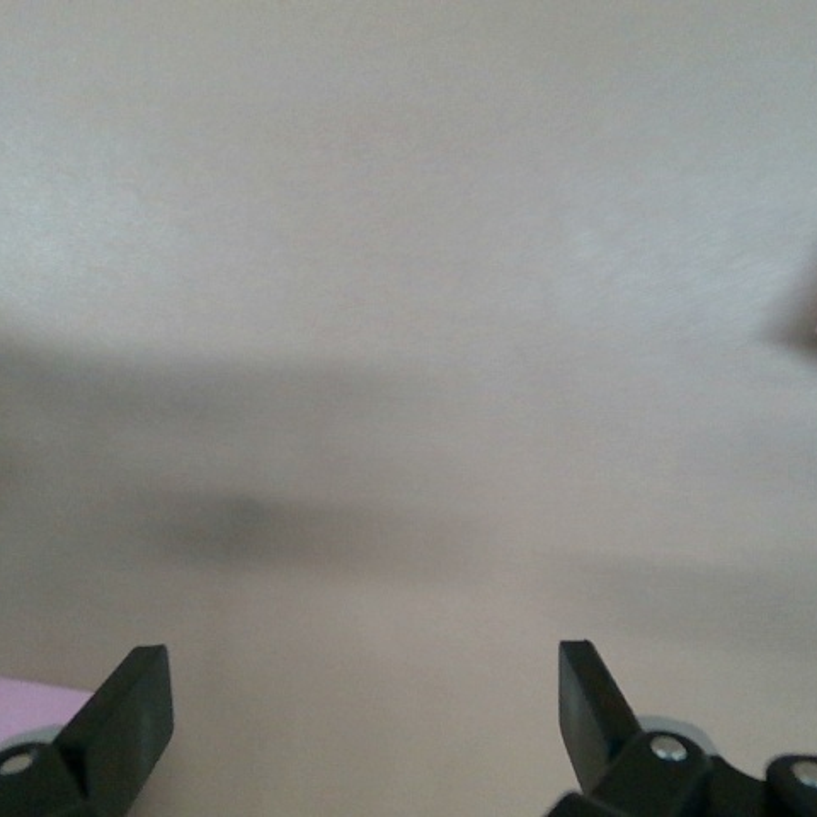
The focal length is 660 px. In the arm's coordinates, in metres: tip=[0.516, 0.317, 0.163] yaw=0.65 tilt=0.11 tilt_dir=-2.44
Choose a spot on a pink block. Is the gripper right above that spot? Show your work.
Pink block: pixel (4, 714)
Spot straight below the gripper: (420, 492)
Error right in the image: about -0.211 m
Error up in the image: about -0.111 m
Image right, in the arm's axes = (cos(yaw), sin(yaw)) = (cos(0.65), sin(0.65)) = (0.796, 0.605)
Image up, in the arm's axes = (-sin(yaw), cos(yaw)) = (-0.605, 0.796)
Move = error right * image right + error up * image up = -0.211 * (0.796, 0.605) + (-0.111) * (-0.605, 0.796) = (-0.101, -0.216) m
Target = tip + move = (0.516, 0.317) + (-0.101, -0.216) = (0.415, 0.101) m
Distance to move = sqrt((-0.101)^2 + (-0.216)^2) = 0.238 m
Lined up (within 0.02 m)? 0.238 >= 0.02, so no
